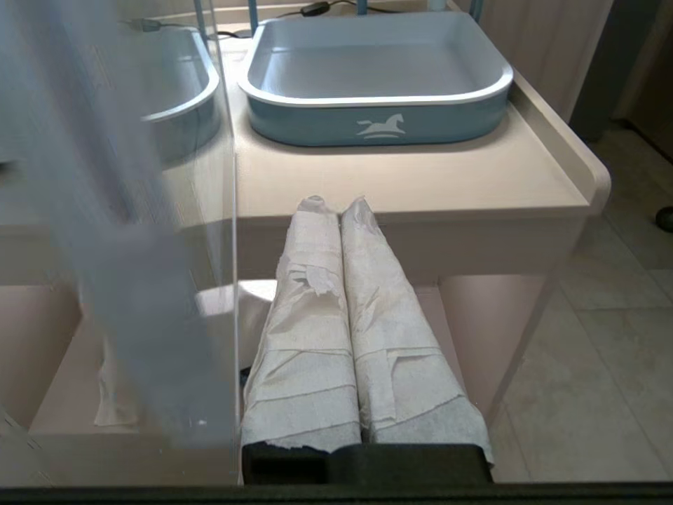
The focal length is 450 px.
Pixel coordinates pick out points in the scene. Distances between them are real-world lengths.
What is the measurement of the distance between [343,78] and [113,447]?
768 millimetres

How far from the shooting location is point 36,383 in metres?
0.804

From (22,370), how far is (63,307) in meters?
0.161

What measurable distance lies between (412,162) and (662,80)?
2.162 meters

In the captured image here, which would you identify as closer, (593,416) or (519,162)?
(519,162)

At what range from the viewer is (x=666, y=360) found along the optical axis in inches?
54.34

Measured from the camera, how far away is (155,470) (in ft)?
2.876

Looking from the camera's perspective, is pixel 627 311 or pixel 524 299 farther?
pixel 627 311

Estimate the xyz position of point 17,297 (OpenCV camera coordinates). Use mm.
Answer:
(-560, 78, 758)

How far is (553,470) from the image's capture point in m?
1.143

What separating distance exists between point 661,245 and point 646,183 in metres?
0.368

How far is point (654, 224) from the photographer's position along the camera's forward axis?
177.6 cm

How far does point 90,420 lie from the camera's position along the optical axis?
31.45 inches

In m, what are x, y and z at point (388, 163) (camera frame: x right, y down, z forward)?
(0.057, -0.100, 0.527)

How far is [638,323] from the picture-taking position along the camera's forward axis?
1464mm

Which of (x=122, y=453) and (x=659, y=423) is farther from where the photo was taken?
(x=659, y=423)

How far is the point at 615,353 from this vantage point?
139.0cm

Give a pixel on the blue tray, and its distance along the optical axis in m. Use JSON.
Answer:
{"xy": [373, 123], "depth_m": 0.534}
